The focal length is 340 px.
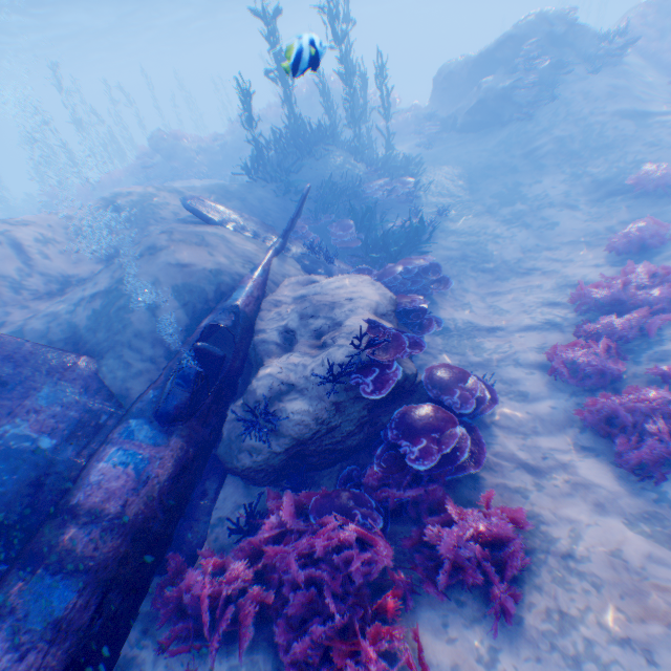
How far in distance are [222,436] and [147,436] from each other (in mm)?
1552

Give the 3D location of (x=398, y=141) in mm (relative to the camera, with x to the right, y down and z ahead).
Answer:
(4171, -12789, 22062)

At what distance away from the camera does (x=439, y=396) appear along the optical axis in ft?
19.1

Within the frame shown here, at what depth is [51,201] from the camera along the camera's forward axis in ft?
70.5

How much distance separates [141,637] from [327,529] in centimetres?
258

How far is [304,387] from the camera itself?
17.8 feet

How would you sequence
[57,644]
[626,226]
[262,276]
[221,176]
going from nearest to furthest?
[57,644]
[262,276]
[626,226]
[221,176]

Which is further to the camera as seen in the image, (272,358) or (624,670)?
(272,358)

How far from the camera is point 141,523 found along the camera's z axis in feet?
12.7

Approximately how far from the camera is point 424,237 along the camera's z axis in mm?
11969

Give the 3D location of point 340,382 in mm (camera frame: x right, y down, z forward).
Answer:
(70, 694, 4992)

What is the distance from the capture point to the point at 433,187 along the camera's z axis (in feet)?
46.6

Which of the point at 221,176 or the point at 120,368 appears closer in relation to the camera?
the point at 120,368

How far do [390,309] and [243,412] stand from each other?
10.8 feet

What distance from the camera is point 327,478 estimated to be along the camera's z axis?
18.2 ft

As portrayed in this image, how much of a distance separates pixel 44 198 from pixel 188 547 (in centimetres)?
3931

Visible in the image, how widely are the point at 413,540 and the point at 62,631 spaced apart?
3.79m

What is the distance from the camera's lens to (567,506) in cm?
470

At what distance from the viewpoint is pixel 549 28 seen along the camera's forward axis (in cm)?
1459

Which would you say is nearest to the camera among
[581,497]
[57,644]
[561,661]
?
[57,644]

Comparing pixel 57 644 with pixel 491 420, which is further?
pixel 491 420

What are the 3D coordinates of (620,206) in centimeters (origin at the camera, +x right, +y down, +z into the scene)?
(917, -417, 1080)

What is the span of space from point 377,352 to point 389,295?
5.65 feet
